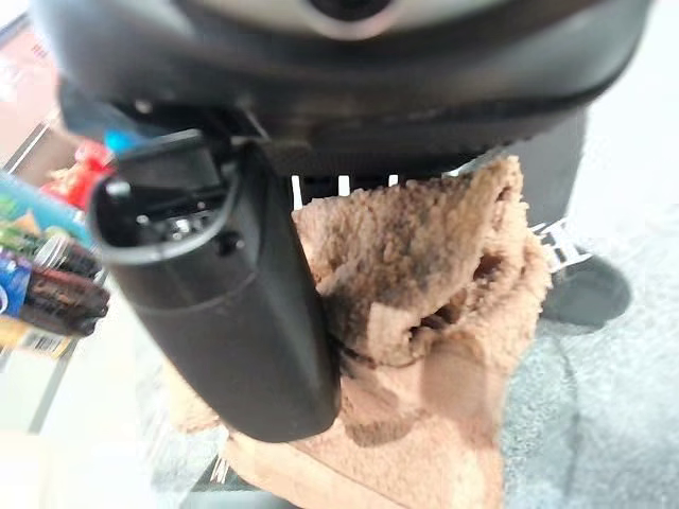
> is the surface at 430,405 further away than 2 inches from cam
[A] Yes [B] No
A
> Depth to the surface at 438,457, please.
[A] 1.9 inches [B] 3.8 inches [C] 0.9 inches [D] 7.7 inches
B
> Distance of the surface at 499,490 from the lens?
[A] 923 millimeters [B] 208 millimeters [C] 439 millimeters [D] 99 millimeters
D
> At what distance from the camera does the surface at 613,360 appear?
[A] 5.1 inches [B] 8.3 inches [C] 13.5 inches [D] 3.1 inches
A
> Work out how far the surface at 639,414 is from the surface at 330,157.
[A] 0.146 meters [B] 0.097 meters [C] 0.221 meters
A
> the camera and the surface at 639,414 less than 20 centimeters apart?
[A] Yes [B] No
A
